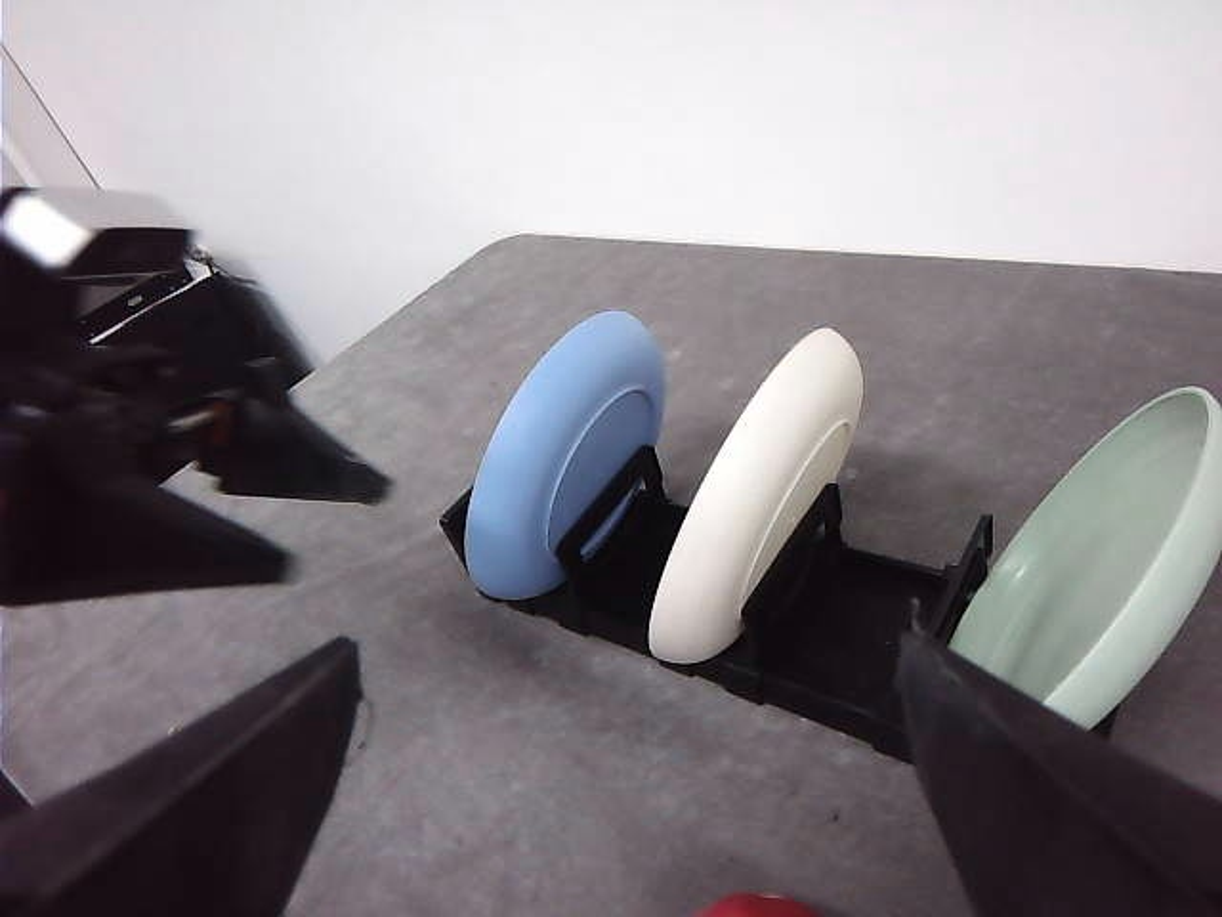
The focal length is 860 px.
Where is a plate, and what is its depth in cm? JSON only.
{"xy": [787, 447], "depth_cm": 39.0}
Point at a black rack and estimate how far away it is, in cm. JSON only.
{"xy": [829, 610], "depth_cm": 52.1}
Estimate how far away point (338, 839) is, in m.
0.50
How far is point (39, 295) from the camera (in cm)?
29.8
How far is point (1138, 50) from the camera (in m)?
0.60
